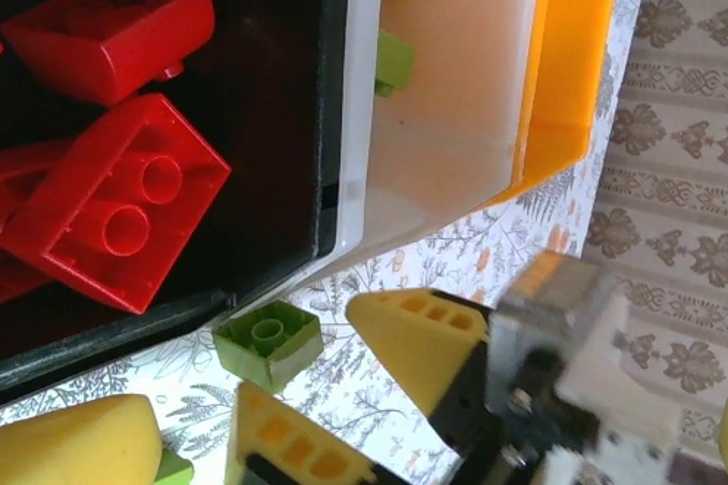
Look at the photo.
<question>how far in front of the tool tip is the green lego near (269, 344), along the approach
[cm]</question>
<answer>~11cm.</answer>
<question>Estimate how far the green lego near (269, 344) sits to the left or right of the gripper tips. [cm]</question>
<answer>Left by 7cm.</answer>
